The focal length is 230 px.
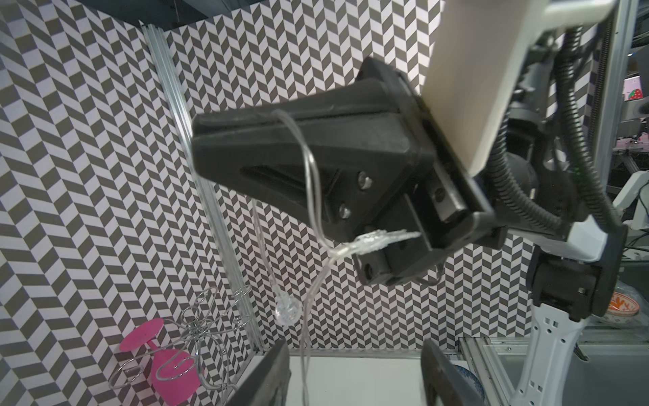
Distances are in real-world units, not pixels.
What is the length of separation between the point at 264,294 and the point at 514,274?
767 mm

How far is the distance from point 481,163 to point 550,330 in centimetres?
38.5

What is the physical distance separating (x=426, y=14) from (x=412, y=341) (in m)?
0.82

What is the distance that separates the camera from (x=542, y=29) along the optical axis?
0.07 meters

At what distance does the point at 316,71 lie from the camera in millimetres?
562

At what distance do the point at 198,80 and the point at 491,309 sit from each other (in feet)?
3.31

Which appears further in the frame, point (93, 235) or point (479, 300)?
point (479, 300)

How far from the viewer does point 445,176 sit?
0.10 m

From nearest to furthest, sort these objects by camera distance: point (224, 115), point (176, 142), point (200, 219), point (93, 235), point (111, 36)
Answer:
point (224, 115) < point (93, 235) < point (111, 36) < point (176, 142) < point (200, 219)

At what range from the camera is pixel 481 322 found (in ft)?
2.17

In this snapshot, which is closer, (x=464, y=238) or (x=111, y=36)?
(x=464, y=238)

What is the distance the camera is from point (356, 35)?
52.7 cm

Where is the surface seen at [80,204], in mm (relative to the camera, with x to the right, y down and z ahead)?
(-470, -13, 415)

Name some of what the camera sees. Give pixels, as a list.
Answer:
- string light (312, 183)

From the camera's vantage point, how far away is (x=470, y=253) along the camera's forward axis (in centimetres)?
61.4

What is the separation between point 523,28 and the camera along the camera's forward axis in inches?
2.55

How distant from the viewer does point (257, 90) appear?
1.964ft

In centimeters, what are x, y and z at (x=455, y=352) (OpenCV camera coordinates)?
(35.7, 39.5, 68.3)
